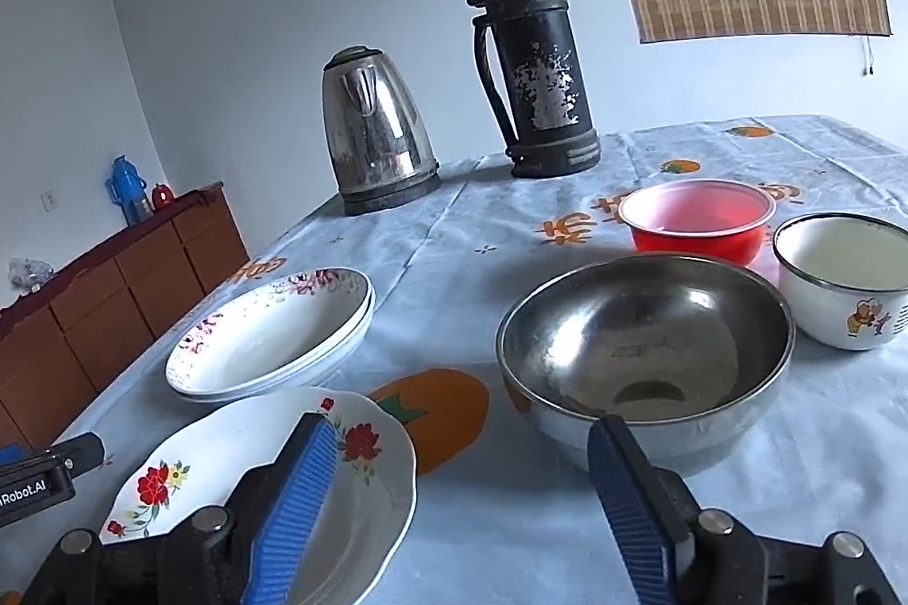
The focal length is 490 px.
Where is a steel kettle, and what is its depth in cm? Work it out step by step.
Position in the image: (376, 136)
Opposite edges: (326, 139), (418, 114)
Span in pixels = sqrt((418 - 326)^2 + (139 - 114)^2) = 95 px
Real span ≈ 14.4 cm
Distance from the camera = focal length * real span / span in pixels = 490 * 14.4 / 95 = 74.3 cm
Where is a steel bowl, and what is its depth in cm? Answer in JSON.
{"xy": [676, 344], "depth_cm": 21.5}
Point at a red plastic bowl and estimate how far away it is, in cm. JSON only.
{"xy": [693, 216], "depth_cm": 35.2}
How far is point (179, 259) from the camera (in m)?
2.080
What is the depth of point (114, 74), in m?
2.047
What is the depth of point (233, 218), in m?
2.473
